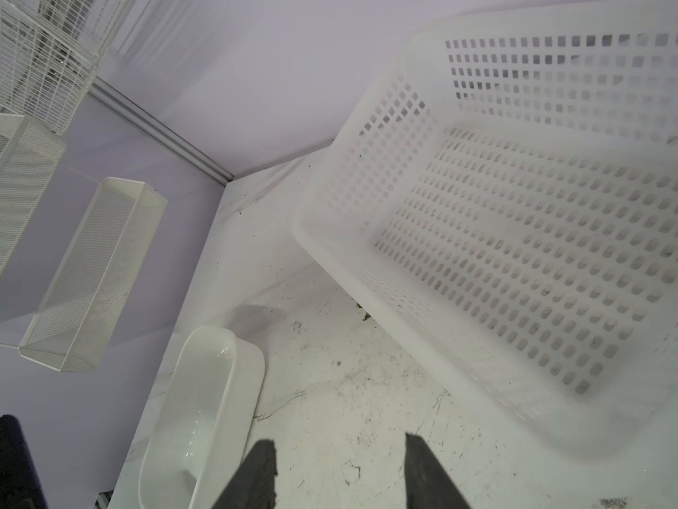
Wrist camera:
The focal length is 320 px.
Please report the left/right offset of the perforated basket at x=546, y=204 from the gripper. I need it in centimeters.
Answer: 20.3cm right.
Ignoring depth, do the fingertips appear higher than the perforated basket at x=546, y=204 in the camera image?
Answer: No.
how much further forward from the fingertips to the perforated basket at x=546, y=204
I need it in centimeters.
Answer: 23.1cm.
